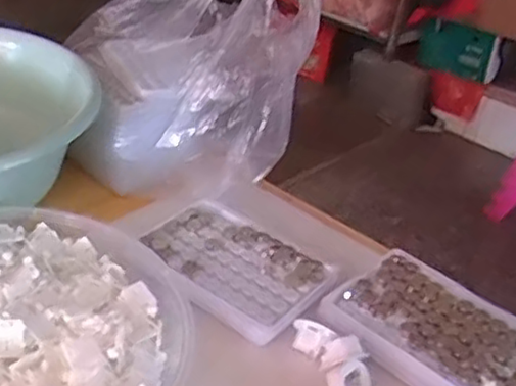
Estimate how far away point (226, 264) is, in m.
0.503
